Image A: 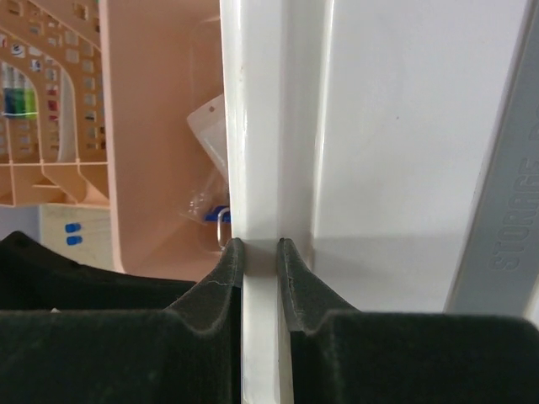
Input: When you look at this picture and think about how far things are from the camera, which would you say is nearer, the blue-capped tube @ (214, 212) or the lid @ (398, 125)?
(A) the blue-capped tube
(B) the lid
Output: (B)
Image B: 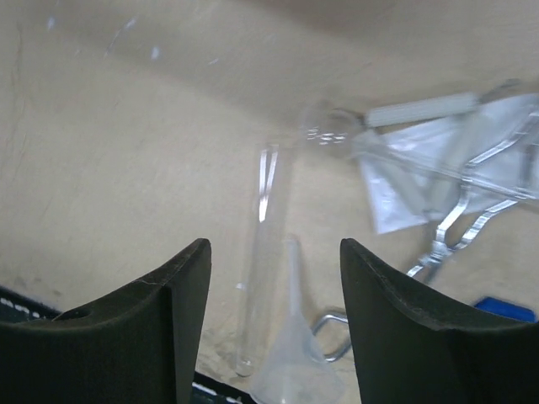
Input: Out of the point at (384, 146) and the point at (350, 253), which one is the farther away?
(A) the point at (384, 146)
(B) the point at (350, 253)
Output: (A)
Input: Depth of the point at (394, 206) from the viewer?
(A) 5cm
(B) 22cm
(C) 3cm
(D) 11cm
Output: (B)
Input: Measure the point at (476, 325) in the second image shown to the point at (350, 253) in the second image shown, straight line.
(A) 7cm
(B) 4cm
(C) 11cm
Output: (A)
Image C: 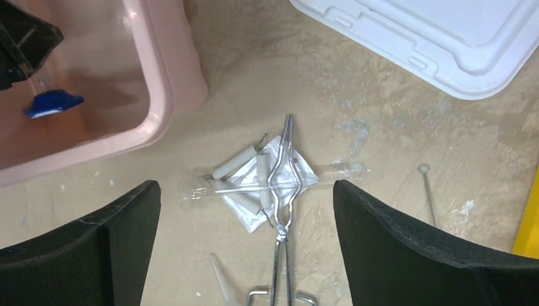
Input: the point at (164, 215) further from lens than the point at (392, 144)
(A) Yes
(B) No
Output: (A)
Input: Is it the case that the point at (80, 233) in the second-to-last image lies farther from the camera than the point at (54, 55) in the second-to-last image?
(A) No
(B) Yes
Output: (B)
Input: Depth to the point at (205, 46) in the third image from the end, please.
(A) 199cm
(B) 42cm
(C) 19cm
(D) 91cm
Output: (B)
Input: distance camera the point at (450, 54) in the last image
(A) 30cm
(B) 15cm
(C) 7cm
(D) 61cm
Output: (A)
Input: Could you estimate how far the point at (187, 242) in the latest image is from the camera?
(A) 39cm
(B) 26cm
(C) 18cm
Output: (A)
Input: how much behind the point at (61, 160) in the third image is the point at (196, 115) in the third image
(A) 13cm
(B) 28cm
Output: (A)
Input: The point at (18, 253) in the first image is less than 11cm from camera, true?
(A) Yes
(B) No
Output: (B)
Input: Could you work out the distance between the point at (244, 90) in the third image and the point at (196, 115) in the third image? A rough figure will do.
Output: 6cm
